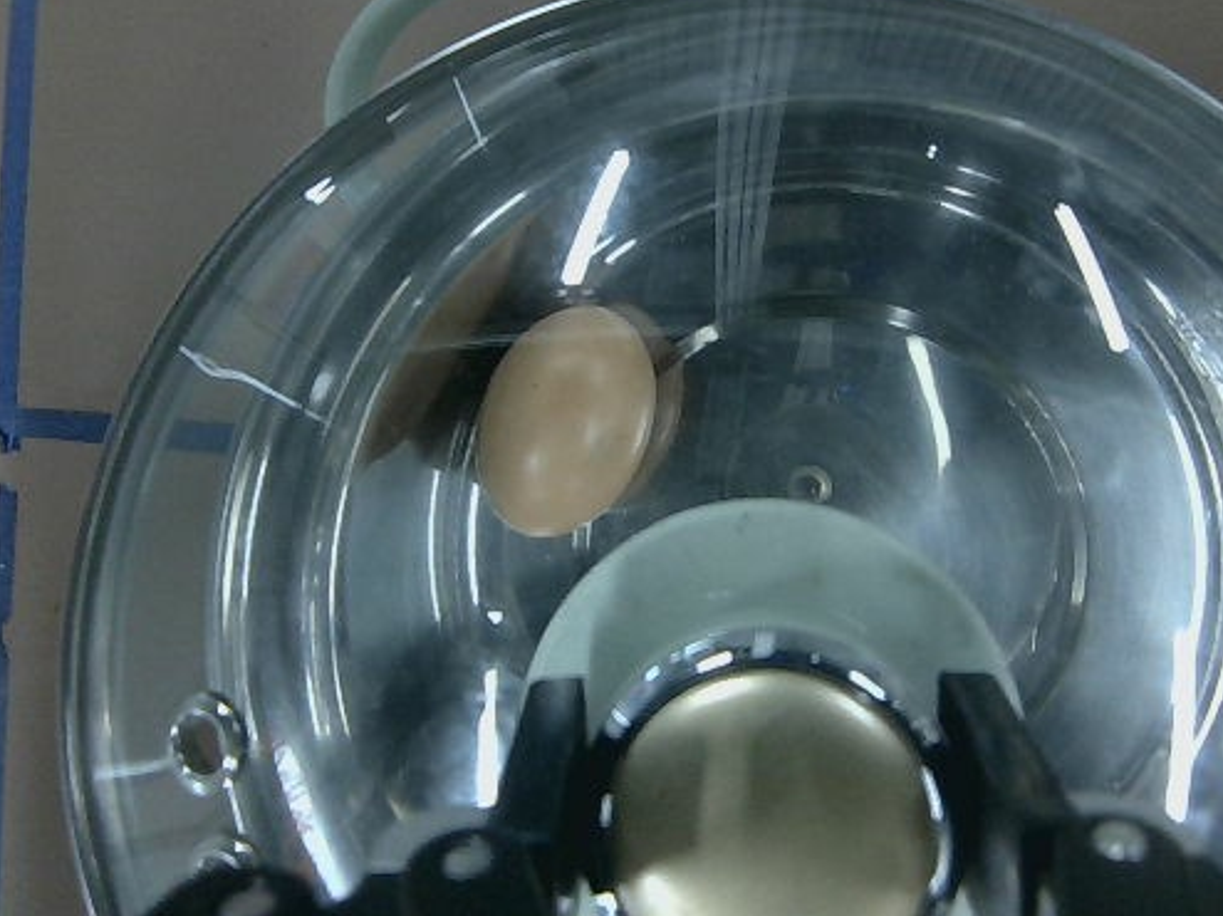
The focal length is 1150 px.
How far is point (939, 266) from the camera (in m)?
0.273
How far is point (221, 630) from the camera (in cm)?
22.1
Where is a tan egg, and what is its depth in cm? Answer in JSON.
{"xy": [573, 397], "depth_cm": 27.8}
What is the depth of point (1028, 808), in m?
0.119
